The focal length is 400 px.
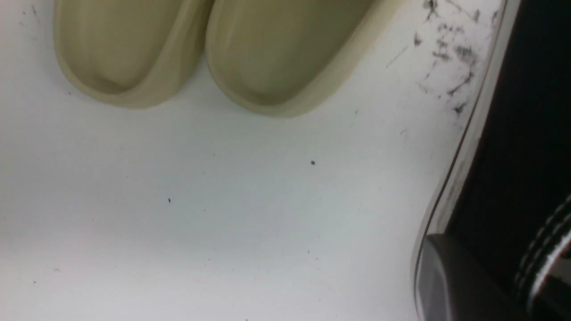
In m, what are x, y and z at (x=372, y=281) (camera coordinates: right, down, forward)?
(0.058, 0.079, 0.273)

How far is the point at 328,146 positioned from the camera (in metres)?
0.27

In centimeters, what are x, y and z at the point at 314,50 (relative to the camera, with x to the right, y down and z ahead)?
(1.7, -6.8, 24.0)

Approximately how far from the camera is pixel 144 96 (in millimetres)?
253

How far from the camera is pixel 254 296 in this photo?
284 mm

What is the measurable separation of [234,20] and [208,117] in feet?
0.22

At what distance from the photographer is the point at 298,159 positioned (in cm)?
27.2

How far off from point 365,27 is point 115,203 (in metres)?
0.21

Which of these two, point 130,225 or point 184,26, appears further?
point 130,225

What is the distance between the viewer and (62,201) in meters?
0.29

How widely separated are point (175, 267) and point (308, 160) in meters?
0.12

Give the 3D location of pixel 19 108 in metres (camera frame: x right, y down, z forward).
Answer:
(-0.192, -0.041, 0.293)

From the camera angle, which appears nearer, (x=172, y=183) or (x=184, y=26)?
(x=184, y=26)

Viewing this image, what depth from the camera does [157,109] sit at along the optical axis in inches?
11.00

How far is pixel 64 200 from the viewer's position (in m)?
0.29

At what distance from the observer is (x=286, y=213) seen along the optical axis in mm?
276

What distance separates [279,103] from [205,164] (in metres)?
0.07

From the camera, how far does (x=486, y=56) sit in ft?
0.82

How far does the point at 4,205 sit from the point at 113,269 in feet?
0.32

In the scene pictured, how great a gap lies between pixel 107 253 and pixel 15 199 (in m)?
0.08
